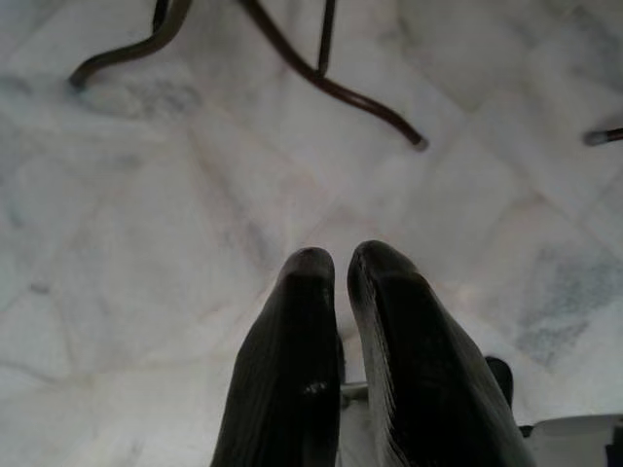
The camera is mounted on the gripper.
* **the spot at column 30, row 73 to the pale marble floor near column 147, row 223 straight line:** 18.0 in
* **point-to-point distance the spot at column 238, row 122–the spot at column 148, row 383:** 19.3 in
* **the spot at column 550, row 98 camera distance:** 32.8 in
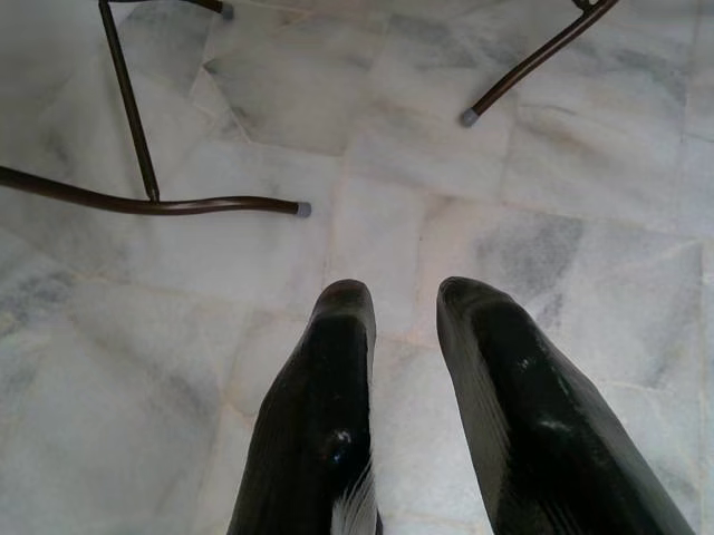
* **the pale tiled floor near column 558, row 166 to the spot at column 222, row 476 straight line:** 29.4 in
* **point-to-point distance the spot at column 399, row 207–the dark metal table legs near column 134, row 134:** 17.5 in
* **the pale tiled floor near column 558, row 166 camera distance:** 31.3 in
